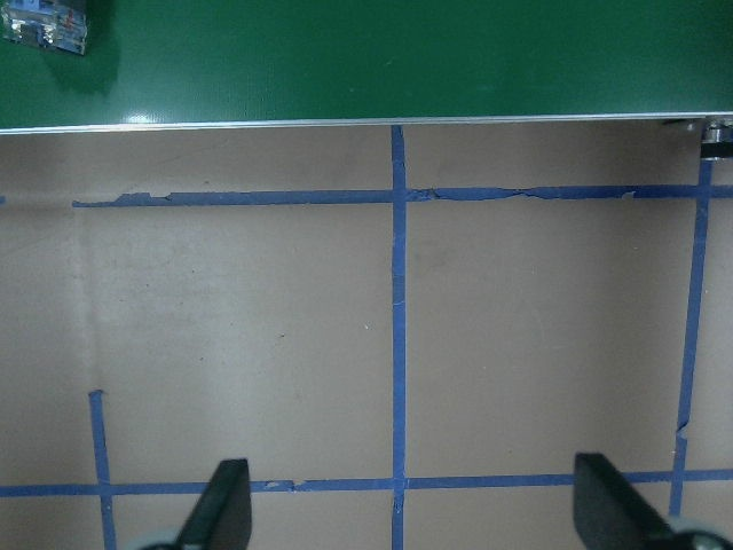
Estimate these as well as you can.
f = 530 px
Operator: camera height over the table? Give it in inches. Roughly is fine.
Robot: 16 in
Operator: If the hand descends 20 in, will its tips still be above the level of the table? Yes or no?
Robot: No
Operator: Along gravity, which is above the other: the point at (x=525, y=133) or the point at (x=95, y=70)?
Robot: The point at (x=95, y=70)
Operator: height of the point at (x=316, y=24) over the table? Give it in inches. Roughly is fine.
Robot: 3 in
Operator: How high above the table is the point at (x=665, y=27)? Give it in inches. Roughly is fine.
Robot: 3 in
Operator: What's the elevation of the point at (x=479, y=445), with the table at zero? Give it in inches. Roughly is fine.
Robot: 0 in
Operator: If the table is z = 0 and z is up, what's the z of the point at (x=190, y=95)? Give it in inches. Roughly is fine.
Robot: 3 in
